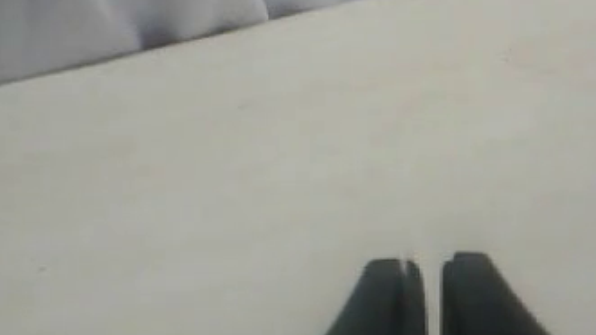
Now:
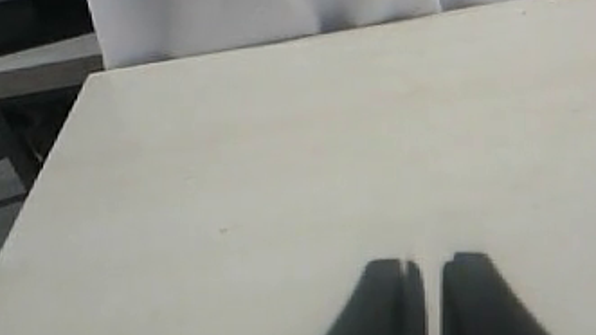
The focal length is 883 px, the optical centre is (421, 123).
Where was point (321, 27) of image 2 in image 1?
[142, 44]
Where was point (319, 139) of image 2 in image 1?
[145, 162]
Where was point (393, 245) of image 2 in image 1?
[227, 266]
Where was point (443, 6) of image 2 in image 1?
[270, 14]
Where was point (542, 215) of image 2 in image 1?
[376, 218]
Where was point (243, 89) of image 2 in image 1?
[61, 115]
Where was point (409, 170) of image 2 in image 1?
[241, 186]
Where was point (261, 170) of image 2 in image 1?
[84, 200]
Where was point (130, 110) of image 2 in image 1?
out of view
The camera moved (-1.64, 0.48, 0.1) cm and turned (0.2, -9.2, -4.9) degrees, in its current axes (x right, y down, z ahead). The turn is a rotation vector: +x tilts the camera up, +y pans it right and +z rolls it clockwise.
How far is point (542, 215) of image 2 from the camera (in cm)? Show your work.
Match in image 1: (376, 218)
Lens distortion: small
Without the rotation = (376, 218) rotated by (-0.2, 9.2, 4.9) degrees = (510, 223)
Disparity in x = 510 - 542 = -32 px
Pixels from centre = 510 - 421 = 89 px
Depth = (focal length × move right - pixels from centre × move ahead) / disparity = (883 × (-1.64) - 89 × 0.1) / (-32) = (-1448.12 - 8.9) / (-32) = -1457.02 / (-32) = 45.5 cm
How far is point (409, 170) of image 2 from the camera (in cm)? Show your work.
Match in image 1: (241, 186)
Lens distortion: small
Without the rotation = (241, 186) rotated by (-0.2, 9.2, 4.9) degrees = (380, 179)
Disparity in x = 380 - 409 = -29 px
Pixels from centre = 380 - 421 = -41 px
Depth = (focal length × move right - pixels from centre × move ahead) / disparity = (883 × (-1.64) - (-41) × 0.1) / (-29) = (-1448.12 - (-4.1)) / (-29) = -1444.02 / (-29) = 49.8 cm
